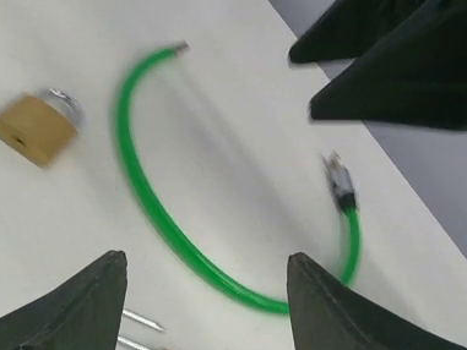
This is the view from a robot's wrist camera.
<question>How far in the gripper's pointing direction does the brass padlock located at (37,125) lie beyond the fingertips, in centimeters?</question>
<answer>17.3</answer>
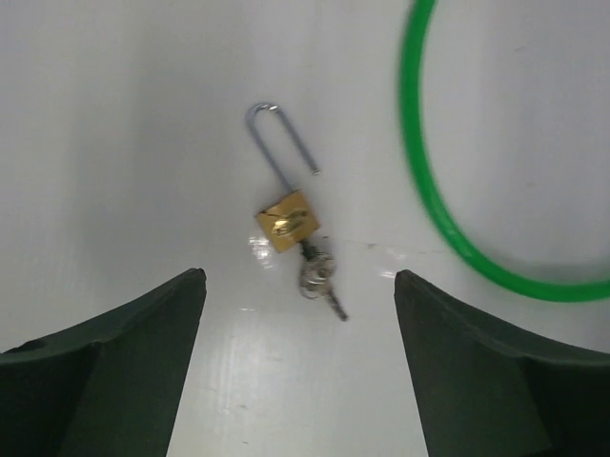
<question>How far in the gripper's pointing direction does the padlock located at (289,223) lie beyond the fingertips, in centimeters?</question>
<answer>5.8</answer>
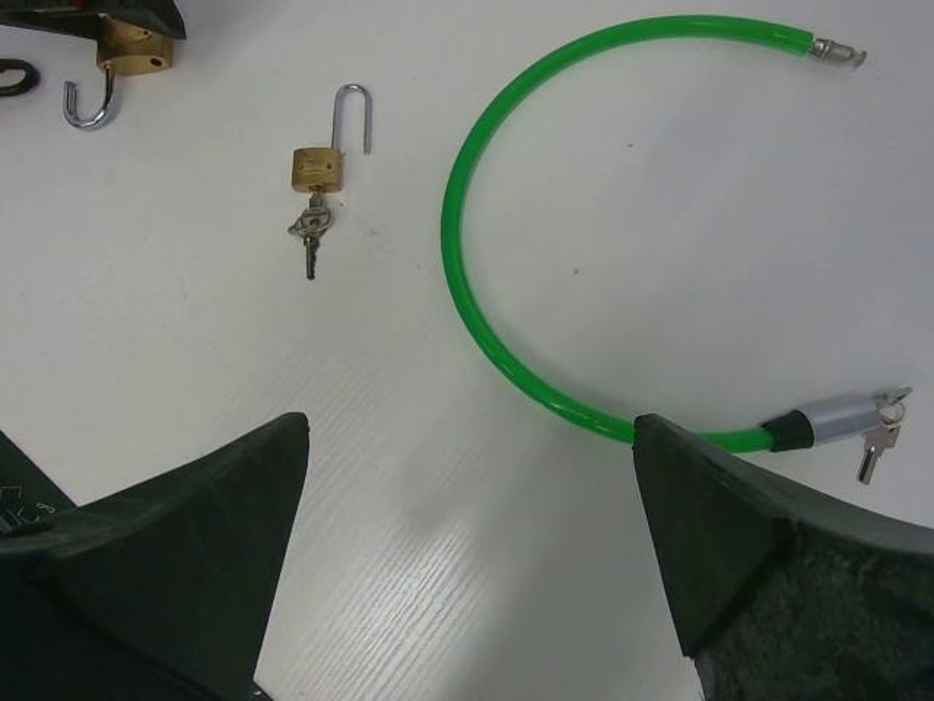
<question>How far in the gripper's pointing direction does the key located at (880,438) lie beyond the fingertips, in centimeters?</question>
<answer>8.7</answer>
